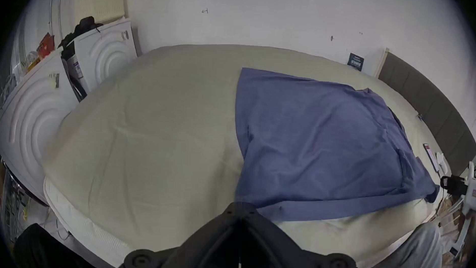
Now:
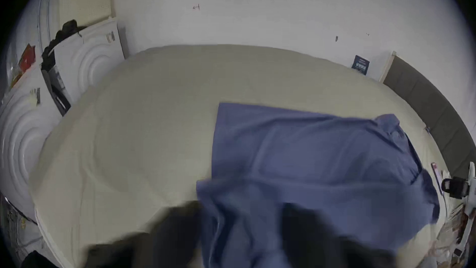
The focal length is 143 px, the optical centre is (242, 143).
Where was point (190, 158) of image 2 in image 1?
[215, 113]
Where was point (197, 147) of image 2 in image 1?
[220, 107]
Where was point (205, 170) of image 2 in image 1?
[228, 119]
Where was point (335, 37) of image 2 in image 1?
[330, 37]
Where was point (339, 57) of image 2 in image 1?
[334, 55]
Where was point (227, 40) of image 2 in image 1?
[233, 41]
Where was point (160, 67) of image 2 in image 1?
[177, 60]
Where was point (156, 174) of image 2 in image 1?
[188, 124]
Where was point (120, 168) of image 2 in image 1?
[154, 124]
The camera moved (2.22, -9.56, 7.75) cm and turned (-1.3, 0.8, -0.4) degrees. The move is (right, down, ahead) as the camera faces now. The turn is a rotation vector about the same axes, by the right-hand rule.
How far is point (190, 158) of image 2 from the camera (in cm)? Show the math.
Match in image 1: (215, 113)
Lens distortion: small
With the camera's turn undone = (215, 113) rotated by (1.3, -0.8, 0.4) degrees = (213, 109)
Parallax in y = 109 − 158 = -49 px
Pixels from centre = 109 − 143 = -34 px
Depth = (focal length × move down − pixels from centre × move ahead) ÷ parallax = (143 × (-9.56) − (-34) × 7.75) ÷ (-49) = (-1367.08 − (-263.5)) ÷ (-49) = -1103.58 ÷ (-49) = 22.5 cm
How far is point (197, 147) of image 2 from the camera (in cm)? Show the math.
Match in image 1: (220, 107)
Lens distortion: small
With the camera's turn undone = (220, 107) rotated by (1.3, -0.8, 0.4) degrees = (218, 103)
Parallax in y = 103 − 147 = -44 px
Pixels from centre = 103 − 143 = -40 px
Depth = (focal length × move down − pixels from centre × move ahead) ÷ parallax = (143 × (-9.56) − (-40) × 7.75) ÷ (-44) = (-1367.08 − (-310)) ÷ (-44) = -1057.08 ÷ (-44) = 24.0 cm
